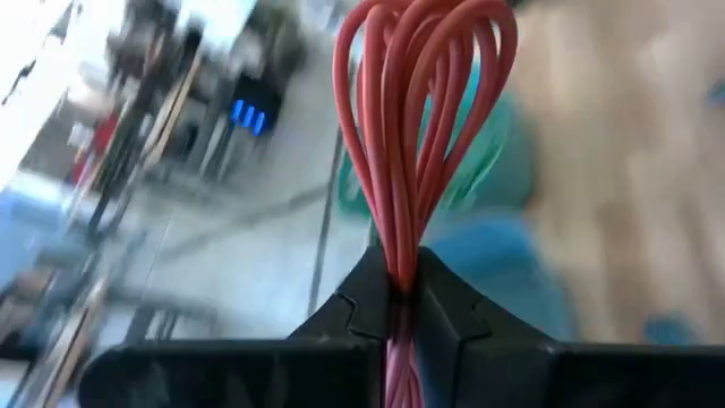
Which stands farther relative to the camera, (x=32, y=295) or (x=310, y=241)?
(x=32, y=295)

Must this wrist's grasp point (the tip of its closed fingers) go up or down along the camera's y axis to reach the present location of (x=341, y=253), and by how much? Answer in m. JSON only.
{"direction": "down", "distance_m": 0.236}

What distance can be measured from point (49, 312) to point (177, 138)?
1.735 metres

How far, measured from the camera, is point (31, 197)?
3189 mm

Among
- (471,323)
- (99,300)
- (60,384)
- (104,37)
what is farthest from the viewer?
(104,37)

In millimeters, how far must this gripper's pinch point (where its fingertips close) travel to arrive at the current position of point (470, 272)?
363

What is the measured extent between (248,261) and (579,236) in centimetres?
271.4

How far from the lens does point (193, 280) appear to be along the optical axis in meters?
3.450

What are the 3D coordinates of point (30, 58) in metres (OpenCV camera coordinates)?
(-2.770, -1.232, 3.008)

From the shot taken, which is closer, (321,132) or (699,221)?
(699,221)

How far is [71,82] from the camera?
10.310 ft

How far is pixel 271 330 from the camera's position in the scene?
224.9 cm

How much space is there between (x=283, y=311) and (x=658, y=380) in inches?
92.36

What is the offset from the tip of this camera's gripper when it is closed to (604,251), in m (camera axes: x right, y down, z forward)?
(0.243, 0.027, 0.276)

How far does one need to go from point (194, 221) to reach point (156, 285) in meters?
0.807

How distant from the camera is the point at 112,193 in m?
3.423

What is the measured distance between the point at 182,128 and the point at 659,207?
3820 millimetres

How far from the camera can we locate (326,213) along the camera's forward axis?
235.4 cm

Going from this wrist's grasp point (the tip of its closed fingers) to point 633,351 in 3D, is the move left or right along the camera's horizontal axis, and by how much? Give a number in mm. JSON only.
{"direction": "right", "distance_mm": 16}

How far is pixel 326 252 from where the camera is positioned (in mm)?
2170

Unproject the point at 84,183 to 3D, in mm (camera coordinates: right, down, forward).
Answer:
(-2572, -224, 3327)

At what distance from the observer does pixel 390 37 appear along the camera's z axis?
0.270ft

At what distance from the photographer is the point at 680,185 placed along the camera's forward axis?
0.362 metres

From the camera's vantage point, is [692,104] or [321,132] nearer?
[692,104]

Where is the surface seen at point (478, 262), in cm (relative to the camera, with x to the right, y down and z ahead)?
(13.2, 6.4, 42.6)

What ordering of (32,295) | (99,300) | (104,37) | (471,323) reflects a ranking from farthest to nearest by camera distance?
(104,37) > (32,295) > (99,300) > (471,323)

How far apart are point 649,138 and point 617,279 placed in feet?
0.529
